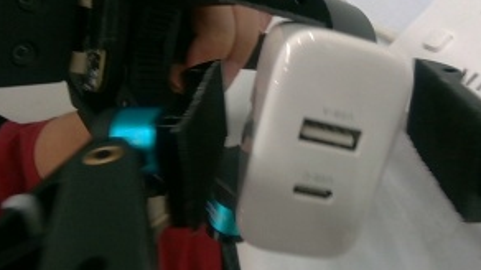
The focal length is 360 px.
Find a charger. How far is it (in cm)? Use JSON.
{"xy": [331, 86], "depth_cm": 8.7}
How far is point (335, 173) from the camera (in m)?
0.094
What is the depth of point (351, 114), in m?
0.090
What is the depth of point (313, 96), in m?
0.088
